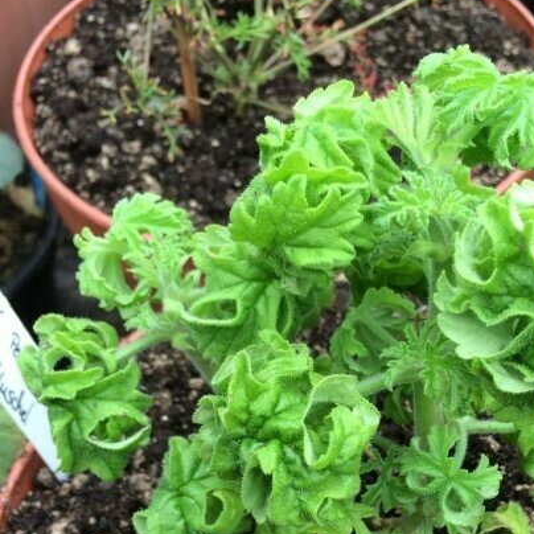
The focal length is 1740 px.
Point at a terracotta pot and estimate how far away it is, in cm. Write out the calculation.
Pixel: (65, 27)
Opposite edges: (17, 126), (529, 15)
Size in the image = √((529 - 17)² + (126 - 15)²) = 524 px
Actual size ≈ 19.5 cm
Depth = focal length × actual size / size in the image = 1740 × 19.5 / 524 = 64.8 cm
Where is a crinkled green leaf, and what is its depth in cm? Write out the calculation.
Pixel: (291, 434)
Opposite edges: (246, 349), (349, 529)
Size in the image = √((349 - 246)² + (529 - 349)²) = 207 px
Actual size ≈ 4.9 cm
Depth = focal length × actual size / size in the image = 1740 × 4.9 / 207 = 41.2 cm
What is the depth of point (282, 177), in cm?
41.4
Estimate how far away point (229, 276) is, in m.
0.437
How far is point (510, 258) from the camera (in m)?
0.390
